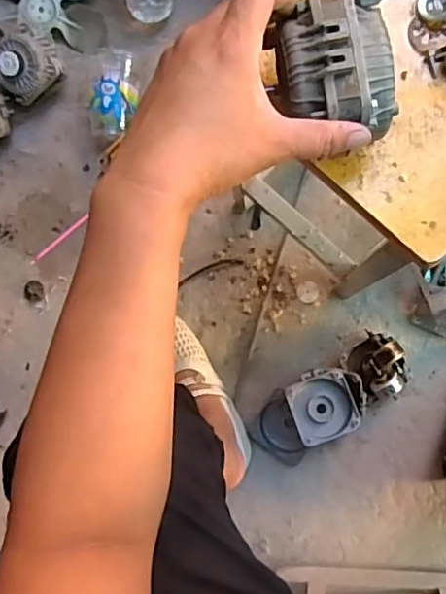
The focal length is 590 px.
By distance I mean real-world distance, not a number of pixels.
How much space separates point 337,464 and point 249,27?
66.6cm

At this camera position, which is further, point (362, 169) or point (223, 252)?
point (223, 252)

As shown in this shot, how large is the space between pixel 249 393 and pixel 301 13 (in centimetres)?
59.7

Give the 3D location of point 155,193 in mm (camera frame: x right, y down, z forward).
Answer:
(-34, -53, 306)

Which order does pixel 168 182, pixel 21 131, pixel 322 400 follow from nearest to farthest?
pixel 168 182, pixel 322 400, pixel 21 131

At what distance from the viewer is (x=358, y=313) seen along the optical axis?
0.841m

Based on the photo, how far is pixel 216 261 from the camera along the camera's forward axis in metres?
0.869

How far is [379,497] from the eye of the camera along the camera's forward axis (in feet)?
2.701

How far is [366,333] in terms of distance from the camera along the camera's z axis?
2.670ft

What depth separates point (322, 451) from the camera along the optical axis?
0.838 metres

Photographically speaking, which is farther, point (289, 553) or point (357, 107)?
point (289, 553)

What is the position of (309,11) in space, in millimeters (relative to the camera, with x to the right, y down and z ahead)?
(51, -168, 341)

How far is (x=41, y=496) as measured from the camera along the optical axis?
30.2 centimetres

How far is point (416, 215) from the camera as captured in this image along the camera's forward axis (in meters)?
0.404

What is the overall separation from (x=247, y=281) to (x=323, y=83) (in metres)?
0.534

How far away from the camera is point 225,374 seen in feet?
2.804

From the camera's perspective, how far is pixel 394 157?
0.409 metres

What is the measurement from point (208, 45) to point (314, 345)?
0.578 metres

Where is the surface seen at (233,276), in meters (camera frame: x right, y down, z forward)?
(0.017, -0.031, 0.864)

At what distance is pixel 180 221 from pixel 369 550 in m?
0.676

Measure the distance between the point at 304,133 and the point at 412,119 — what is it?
0.127 metres

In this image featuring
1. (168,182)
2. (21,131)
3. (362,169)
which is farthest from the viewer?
(21,131)
